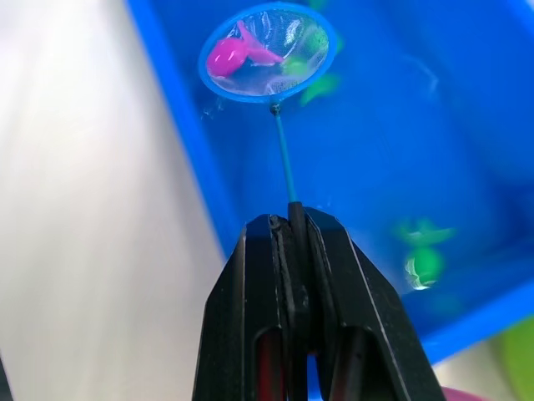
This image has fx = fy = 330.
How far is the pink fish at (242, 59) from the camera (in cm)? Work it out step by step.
Actual span: about 2.6 cm
Endpoints: (226, 77), (258, 42)
Span in the image = sqrt((258 - 226)^2 + (77 - 42)^2) = 47 px
Distance = focal length * actual span / span in the image = 330 * 2.6 / 47 = 18.3 cm
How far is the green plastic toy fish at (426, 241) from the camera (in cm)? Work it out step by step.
Actual span: about 3.2 cm
Endpoints: (422, 220), (436, 280)
Span in the image = sqrt((436 - 422)^2 + (280 - 220)^2) = 62 px
Distance = focal length * actual span / span in the image = 330 * 3.2 / 62 = 17.0 cm
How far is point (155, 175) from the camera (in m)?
0.196
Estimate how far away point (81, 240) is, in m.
0.185
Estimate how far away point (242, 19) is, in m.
0.173
